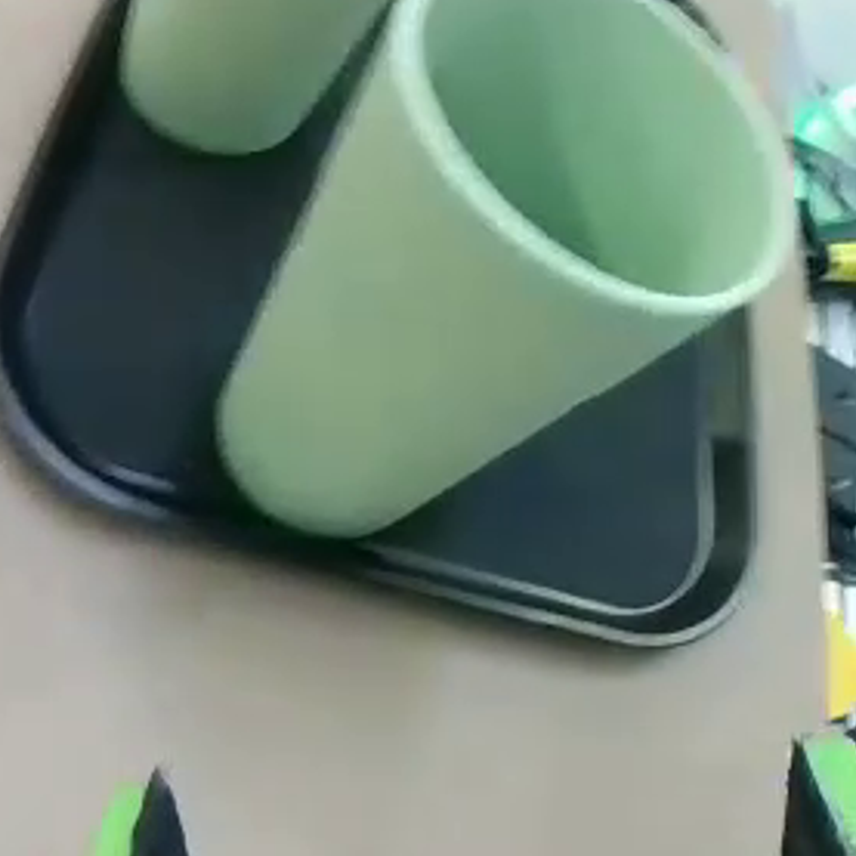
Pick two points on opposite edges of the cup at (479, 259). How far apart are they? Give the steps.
Real span: about 7.6 cm
Edge pixels: (366, 77), (571, 408)
Span in pixels = sqrt((571 - 366)^2 + (408 - 77)^2) = 389 px
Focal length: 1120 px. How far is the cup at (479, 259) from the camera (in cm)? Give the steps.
Depth = focal length * real span / span in pixels = 1120 * 7.6 / 389 = 21.9 cm
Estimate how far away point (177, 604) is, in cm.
29.1
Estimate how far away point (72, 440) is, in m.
0.29
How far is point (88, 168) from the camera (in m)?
0.33
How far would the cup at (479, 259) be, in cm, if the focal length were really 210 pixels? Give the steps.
Depth = focal length * real span / span in pixels = 210 * 7.6 / 389 = 4.1 cm
